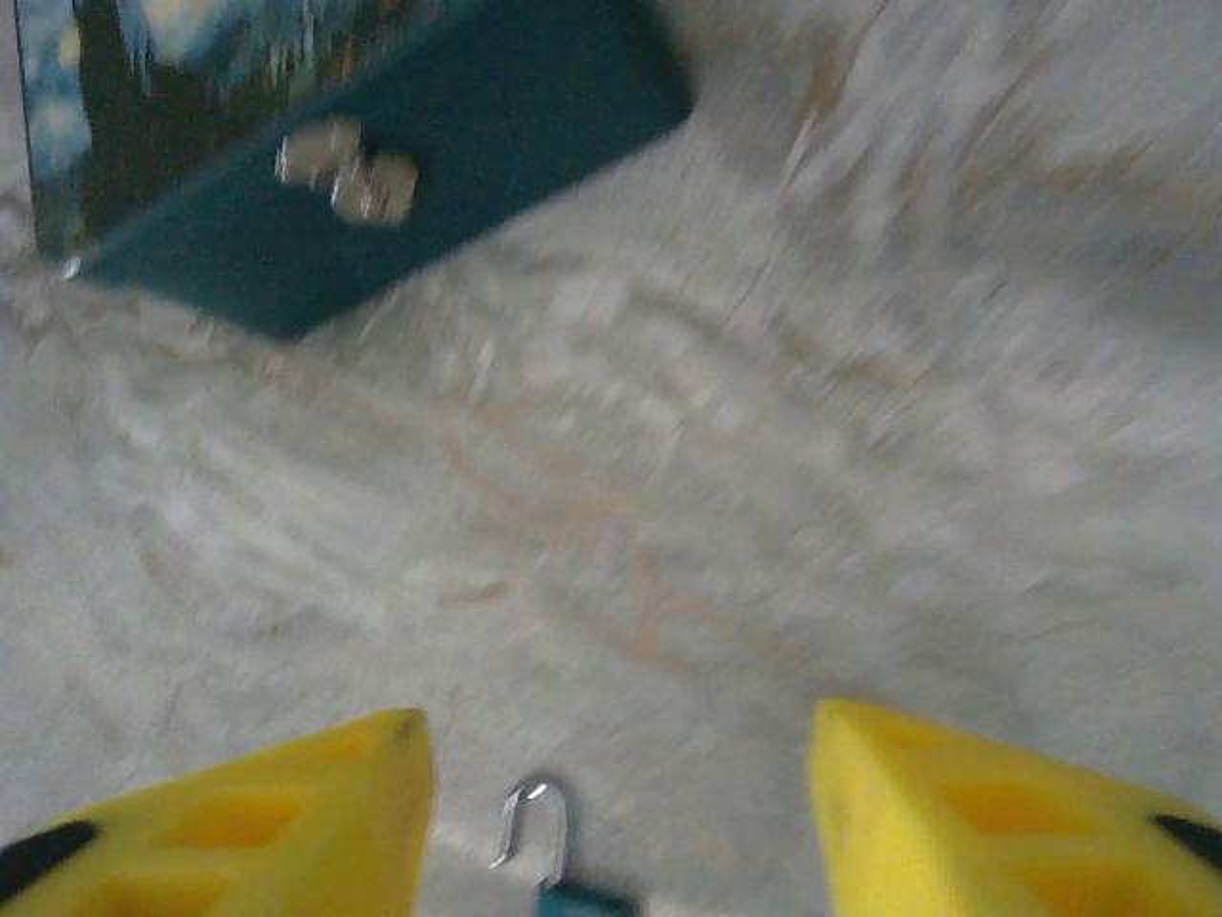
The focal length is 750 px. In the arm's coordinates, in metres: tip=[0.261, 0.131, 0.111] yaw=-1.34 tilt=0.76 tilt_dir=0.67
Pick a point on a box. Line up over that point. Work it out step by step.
Box: pixel (252, 161)
Spot straight below the gripper: (770, 687)
Offset right in the picture ≈ -0.100 m
Offset up in the picture ≈ 0.124 m
Picture right, in the arm's axes = (cos(yaw), sin(yaw)) = (cos(-1.34), sin(-1.34)) = (0.229, -0.973)
Picture up, in the arm's axes = (-sin(yaw), cos(yaw)) = (0.973, 0.229)
Move = offset right · picture right + offset up · picture up = -0.100 · (0.229, -0.973) + 0.124 · (0.973, 0.229) = (0.098, 0.126) m
Goal = tip + move = (0.261, 0.131) + (0.098, 0.126) = (0.359, 0.257) m
Length of the move = √(0.098² + 0.126²) = 0.160 m
Lined up to begin with (within 0.02 m)? 0.160 ≥ 0.02, so no
